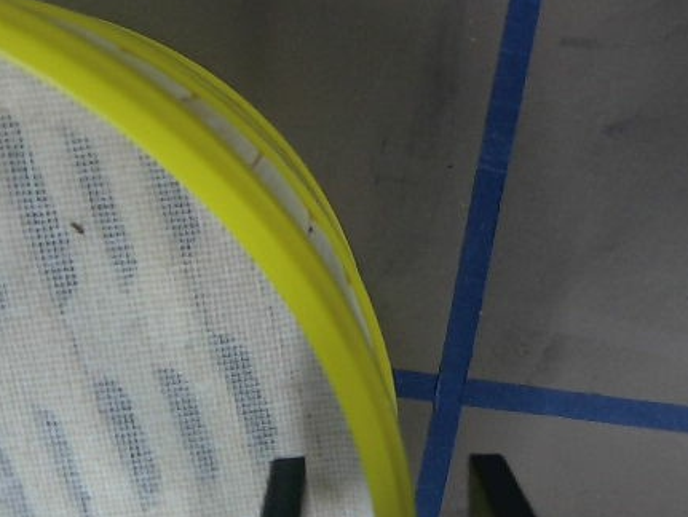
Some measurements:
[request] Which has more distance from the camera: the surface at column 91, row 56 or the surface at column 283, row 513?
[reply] surface at column 283, row 513
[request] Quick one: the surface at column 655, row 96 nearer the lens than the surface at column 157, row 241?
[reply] no
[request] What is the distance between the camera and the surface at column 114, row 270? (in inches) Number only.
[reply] 6.0
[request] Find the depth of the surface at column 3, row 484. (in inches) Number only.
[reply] 6.6
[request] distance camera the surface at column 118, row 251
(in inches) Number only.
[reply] 5.9
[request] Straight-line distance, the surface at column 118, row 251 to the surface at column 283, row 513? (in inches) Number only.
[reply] 2.4
